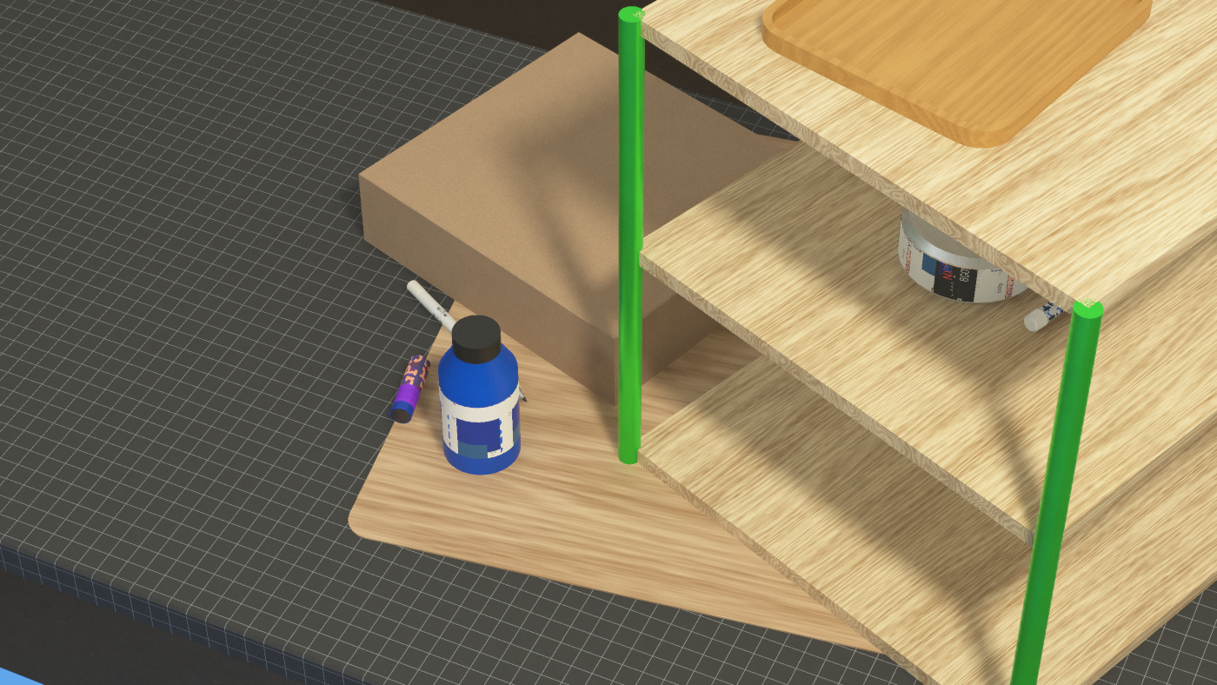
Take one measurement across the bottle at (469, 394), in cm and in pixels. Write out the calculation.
Actual size ≈ 4.8 cm
Edges: (440, 396), (518, 392)
Size in pixels = √((518 - 440)² + (396 - 392)²) = 78 px
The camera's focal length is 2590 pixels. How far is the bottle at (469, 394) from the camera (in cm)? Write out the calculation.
Depth = focal length × actual size / size in pixels = 2590 × 4.8 / 78 = 159.4 cm
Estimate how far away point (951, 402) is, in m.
1.427
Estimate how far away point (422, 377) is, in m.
1.681
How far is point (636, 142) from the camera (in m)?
1.457
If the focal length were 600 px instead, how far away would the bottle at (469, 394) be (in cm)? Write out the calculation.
Depth = focal length × actual size / size in pixels = 600 × 4.8 / 78 = 36.9 cm
